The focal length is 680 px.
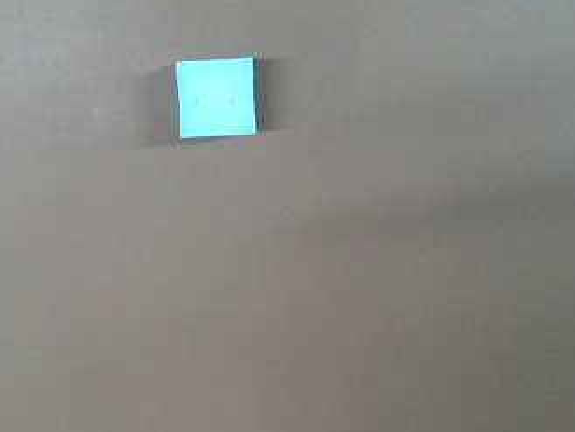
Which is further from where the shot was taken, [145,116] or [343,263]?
[343,263]

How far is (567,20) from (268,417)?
0.436m

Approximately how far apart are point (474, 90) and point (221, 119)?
217 mm

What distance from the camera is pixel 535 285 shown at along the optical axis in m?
0.650

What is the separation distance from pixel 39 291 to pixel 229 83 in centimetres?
25.9

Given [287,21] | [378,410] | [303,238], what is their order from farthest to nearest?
[378,410] → [303,238] → [287,21]

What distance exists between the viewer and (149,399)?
0.638 metres

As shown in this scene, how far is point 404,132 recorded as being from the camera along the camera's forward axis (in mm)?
609

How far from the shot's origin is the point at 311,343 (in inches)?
25.25

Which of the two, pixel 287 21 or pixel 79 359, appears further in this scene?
pixel 79 359

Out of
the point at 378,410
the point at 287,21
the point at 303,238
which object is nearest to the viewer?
the point at 287,21

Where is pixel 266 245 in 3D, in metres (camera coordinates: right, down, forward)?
(-0.020, 0.027, 0.618)

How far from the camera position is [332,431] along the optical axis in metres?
0.662

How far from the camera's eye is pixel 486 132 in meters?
0.616

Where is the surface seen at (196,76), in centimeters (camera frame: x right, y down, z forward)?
(-7.7, -11.7, 57.0)

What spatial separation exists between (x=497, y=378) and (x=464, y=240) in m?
0.140

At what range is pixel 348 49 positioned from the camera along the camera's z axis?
0.591 m

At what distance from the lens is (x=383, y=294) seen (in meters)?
0.638

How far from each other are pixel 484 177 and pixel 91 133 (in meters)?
0.347

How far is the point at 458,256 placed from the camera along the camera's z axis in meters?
0.637

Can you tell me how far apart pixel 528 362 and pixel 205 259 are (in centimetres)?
31.8

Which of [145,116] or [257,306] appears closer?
[145,116]

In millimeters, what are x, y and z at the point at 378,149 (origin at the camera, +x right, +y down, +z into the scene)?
(77, -57, 610)
